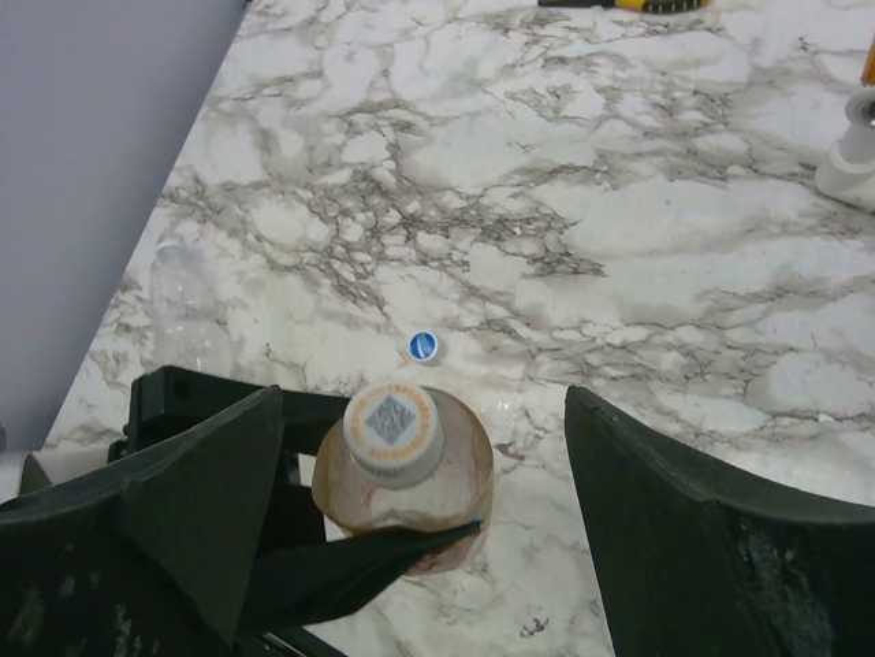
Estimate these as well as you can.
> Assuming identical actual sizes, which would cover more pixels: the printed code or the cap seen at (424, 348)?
The printed code.
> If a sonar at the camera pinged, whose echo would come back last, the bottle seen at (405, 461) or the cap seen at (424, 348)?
The cap.
